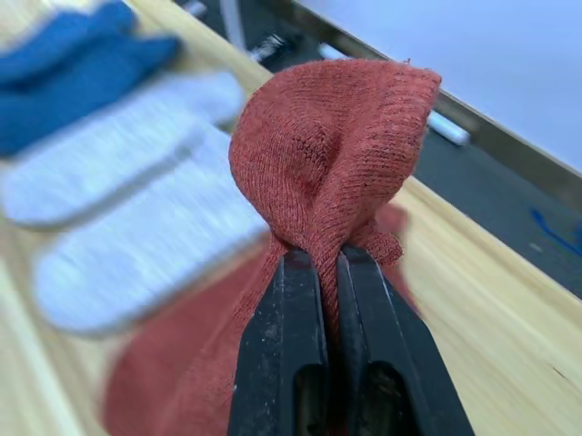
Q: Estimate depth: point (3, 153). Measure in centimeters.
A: ~27.1 cm
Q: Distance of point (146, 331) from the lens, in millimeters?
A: ~204 mm
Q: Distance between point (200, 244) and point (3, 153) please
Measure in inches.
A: ~7.2 in
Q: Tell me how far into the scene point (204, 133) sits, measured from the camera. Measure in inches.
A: ~10.6 in
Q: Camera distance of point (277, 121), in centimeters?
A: ~10.9 cm
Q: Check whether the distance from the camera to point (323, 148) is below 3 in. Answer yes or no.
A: No
